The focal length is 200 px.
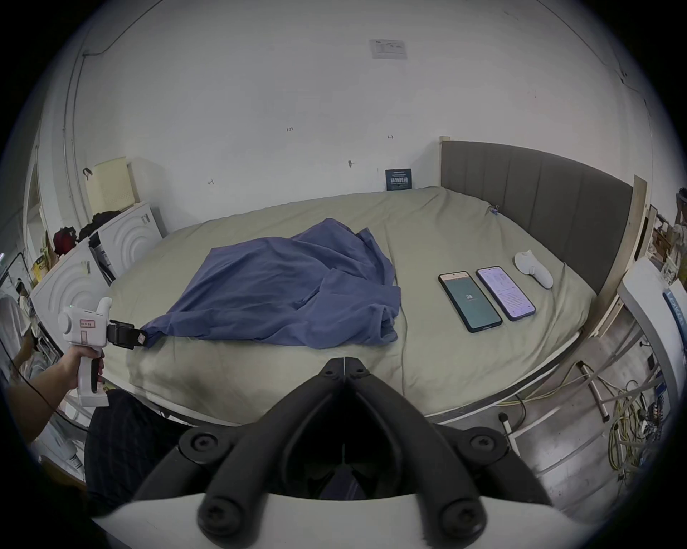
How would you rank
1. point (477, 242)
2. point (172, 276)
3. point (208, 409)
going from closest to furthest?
point (208, 409) < point (477, 242) < point (172, 276)

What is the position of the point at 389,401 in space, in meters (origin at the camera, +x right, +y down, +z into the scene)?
(0.018, 0.050, 0.068)

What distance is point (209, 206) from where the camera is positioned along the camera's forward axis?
1255 millimetres

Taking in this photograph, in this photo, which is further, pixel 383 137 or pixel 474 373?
pixel 383 137

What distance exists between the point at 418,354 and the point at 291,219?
0.760 m

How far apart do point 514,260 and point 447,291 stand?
0.259 meters

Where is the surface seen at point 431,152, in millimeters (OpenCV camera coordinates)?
(582, -807, 1105)

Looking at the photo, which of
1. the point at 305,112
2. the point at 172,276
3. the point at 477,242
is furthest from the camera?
the point at 305,112

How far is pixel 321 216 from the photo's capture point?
2.741ft

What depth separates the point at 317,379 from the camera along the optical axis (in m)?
0.086

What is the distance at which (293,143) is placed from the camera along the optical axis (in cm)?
107.4

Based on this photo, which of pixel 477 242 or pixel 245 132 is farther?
pixel 245 132

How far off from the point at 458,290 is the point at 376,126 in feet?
3.759

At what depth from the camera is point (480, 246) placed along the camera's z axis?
1.639 feet

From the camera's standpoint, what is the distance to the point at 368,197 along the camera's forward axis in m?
1.023

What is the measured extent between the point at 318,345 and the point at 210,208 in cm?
148.5

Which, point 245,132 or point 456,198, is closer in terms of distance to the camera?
point 456,198

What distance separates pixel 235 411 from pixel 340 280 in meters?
0.313

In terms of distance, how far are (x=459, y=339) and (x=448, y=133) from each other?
1.368 m

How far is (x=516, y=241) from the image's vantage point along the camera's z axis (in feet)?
1.532

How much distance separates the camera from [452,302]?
368mm

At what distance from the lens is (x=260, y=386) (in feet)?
0.885

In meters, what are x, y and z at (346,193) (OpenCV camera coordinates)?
(0.019, -0.540, 1.274)
